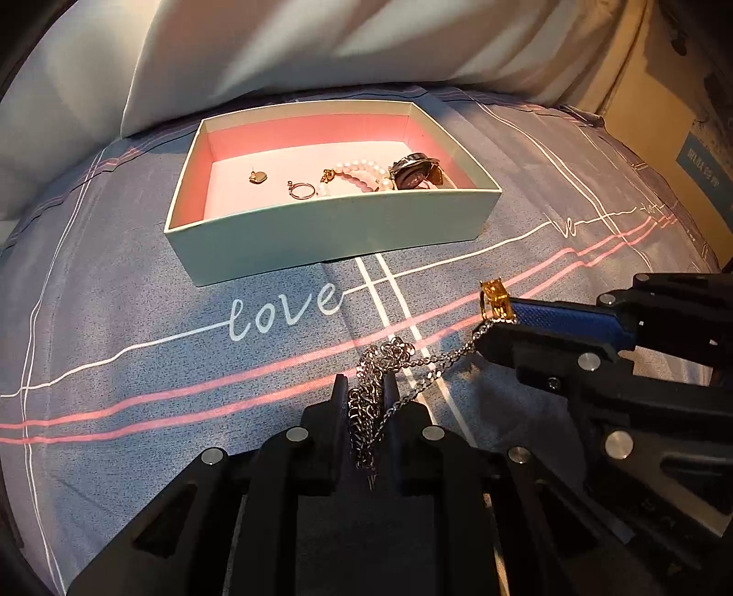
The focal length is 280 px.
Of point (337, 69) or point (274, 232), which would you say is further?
point (337, 69)

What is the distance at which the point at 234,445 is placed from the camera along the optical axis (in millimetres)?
105

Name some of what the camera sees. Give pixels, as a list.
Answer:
- bunched silver chain necklace (380, 361)

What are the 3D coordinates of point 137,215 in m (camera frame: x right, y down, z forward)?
(-0.198, -0.081, 0.173)

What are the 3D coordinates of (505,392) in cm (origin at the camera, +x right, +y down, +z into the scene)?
(7.5, 4.5, 13.4)

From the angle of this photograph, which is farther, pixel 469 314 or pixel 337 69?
pixel 337 69

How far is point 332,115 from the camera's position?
0.690 ft

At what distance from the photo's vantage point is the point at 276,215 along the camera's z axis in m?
0.125

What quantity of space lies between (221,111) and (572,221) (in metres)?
0.438

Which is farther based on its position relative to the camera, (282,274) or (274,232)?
(282,274)

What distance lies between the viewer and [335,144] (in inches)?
9.32

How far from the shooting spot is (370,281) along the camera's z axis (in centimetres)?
16.5

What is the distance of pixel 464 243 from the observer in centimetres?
19.1

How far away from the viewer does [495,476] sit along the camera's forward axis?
0.061 meters

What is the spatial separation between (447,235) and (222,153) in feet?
0.692

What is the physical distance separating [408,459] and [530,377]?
1.75 inches

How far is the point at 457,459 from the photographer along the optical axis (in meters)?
0.065

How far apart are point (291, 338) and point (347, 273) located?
54 mm
